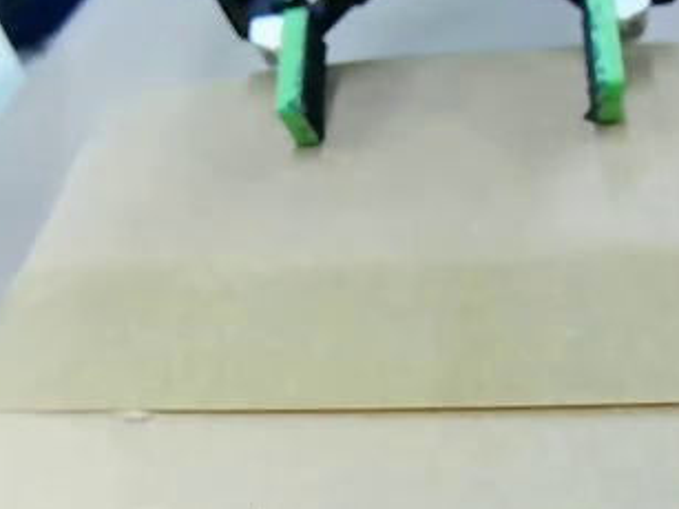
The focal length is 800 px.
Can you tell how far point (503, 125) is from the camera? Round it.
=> around 23 centimeters
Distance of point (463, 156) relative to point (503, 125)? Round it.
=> around 2 centimeters
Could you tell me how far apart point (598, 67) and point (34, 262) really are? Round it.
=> around 17 centimeters
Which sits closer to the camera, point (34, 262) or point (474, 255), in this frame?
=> point (474, 255)
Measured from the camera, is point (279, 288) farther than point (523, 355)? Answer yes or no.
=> yes
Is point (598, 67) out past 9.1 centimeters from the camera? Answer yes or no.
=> yes
